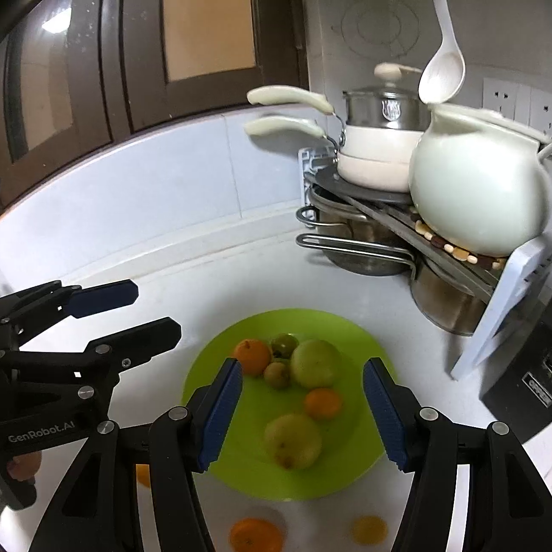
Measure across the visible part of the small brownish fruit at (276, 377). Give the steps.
Physical size ≈ 2.8 cm
Endpoints: (276, 361), (276, 389)
Size in pixels = 389 − 361 = 28 px
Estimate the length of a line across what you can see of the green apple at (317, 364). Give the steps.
Physical size ≈ 5.0 cm
Endpoints: (289, 364), (341, 364)
Size in pixels = 341 − 289 = 52 px
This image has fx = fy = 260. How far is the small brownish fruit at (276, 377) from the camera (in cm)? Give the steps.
Depth = focal length × physical size / size in pixels = 260 × 2.8 / 28 = 26.0 cm
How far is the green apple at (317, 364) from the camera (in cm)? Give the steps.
Depth = focal length × physical size / size in pixels = 260 × 5.0 / 52 = 25.0 cm
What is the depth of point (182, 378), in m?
0.276
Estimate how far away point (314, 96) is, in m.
0.296
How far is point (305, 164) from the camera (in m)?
0.425
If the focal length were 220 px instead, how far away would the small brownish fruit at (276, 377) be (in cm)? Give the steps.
Depth = focal length × physical size / size in pixels = 220 × 2.8 / 28 = 22.0 cm
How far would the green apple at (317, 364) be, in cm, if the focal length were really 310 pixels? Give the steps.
Depth = focal length × physical size / size in pixels = 310 × 5.0 / 52 = 29.8 cm
